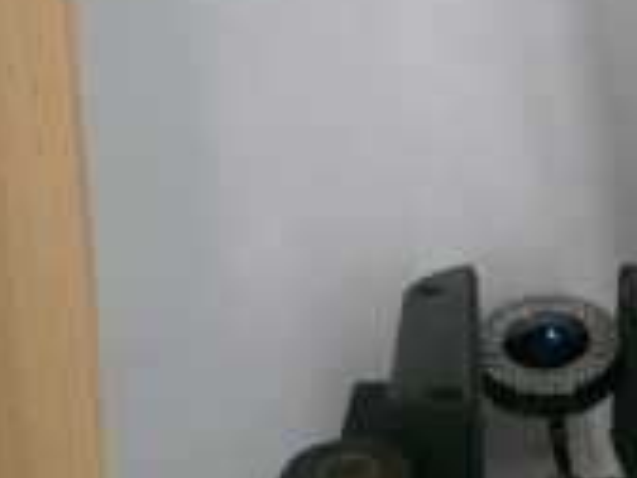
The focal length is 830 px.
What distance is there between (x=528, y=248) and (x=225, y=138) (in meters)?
0.048

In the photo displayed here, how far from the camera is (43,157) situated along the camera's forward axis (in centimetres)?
15.4

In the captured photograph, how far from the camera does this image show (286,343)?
4.81 inches

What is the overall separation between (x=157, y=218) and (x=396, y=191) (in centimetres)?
3.5

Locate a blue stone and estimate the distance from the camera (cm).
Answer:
(547, 343), 8.9 cm

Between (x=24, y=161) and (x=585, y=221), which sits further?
(x=24, y=161)

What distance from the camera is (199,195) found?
127 mm

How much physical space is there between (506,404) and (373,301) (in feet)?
0.120

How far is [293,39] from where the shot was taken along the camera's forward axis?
0.416 ft

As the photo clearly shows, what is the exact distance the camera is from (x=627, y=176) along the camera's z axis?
0.115 m

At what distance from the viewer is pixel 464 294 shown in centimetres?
9.1

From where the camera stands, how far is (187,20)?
5.12 inches

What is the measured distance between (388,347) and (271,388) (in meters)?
0.018

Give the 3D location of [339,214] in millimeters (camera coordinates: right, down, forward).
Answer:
(4, -4, 123)

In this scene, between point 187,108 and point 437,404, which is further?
point 187,108

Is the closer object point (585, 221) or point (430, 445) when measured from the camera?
point (430, 445)

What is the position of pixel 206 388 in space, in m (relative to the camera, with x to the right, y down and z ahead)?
(-0.016, 0.022, 0.124)

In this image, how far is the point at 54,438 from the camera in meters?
0.148
